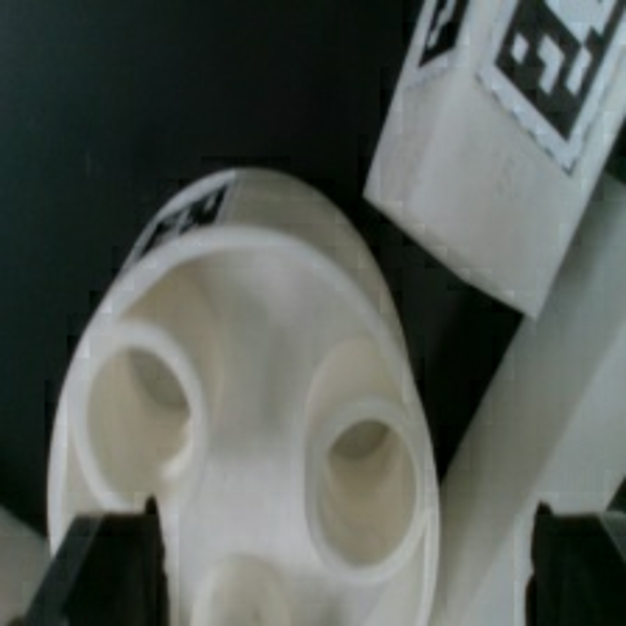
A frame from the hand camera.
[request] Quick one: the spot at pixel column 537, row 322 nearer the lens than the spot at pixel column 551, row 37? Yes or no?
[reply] No.
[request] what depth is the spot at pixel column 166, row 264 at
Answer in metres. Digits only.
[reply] 0.099
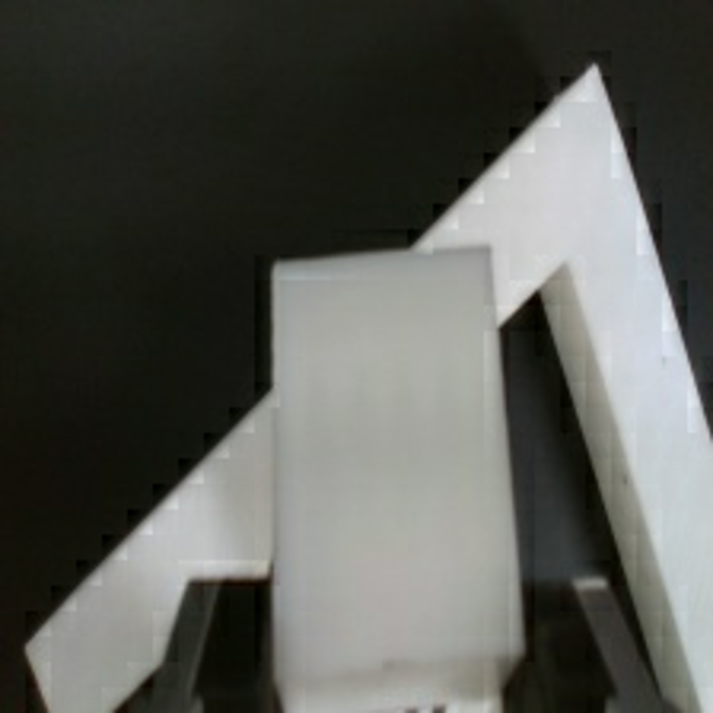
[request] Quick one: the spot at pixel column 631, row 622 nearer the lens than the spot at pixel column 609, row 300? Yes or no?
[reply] No.
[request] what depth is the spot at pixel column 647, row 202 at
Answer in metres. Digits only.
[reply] 0.159
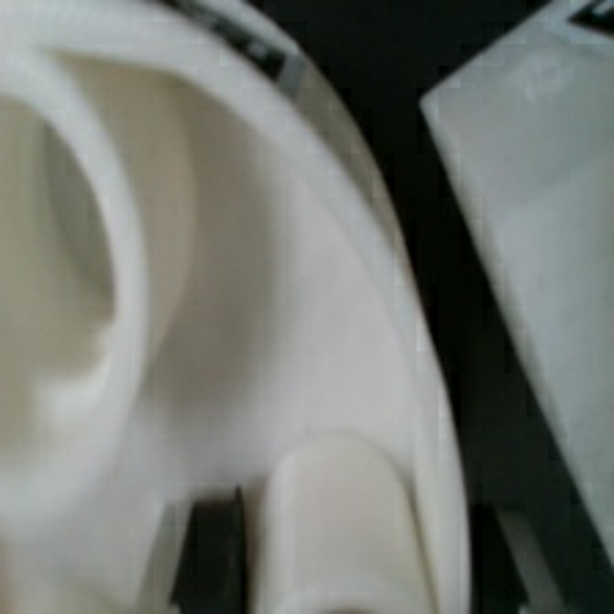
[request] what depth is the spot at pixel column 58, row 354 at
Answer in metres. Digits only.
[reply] 0.071
